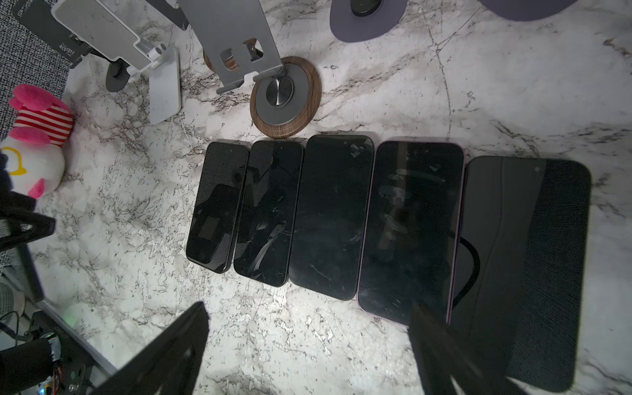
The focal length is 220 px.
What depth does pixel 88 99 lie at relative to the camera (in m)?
0.460

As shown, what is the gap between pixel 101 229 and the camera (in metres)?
0.379

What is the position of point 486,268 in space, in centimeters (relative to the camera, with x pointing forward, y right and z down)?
(16.5, 13.5, 5.6)

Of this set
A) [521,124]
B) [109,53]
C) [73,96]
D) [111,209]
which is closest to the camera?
[521,124]

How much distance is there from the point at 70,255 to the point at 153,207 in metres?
0.233

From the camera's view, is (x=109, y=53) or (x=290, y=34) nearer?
(x=290, y=34)

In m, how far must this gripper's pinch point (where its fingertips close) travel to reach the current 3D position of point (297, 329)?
0.153

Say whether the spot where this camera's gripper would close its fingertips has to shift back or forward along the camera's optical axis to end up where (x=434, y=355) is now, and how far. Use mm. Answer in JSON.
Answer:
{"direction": "back", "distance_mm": 17}

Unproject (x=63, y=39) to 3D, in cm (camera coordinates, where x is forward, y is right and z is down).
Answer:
(35.2, -38.8, -22.4)

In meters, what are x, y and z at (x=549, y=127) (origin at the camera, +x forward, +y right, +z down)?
(0.168, 0.185, -0.044)

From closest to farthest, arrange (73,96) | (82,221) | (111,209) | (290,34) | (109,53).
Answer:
(290,34), (109,53), (111,209), (82,221), (73,96)

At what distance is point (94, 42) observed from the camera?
0.948ft

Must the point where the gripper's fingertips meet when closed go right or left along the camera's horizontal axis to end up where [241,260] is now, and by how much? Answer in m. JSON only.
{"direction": "left", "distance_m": 0.074}

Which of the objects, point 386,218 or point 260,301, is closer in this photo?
point 386,218

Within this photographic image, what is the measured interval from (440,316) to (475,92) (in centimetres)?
17.6

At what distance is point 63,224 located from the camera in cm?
43.2

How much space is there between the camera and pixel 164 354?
0.221 feet

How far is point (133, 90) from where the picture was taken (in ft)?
1.301

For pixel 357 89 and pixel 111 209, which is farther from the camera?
pixel 111 209

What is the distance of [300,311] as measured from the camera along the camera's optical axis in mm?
225

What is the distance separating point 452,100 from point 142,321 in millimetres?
452

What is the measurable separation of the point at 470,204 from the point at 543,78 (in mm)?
108

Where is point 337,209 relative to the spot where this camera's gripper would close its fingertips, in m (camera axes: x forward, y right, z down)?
(0.120, 0.031, -0.032)

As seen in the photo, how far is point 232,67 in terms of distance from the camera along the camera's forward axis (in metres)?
0.209

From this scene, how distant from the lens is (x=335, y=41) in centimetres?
25.0

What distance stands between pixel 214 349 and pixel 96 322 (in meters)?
0.244
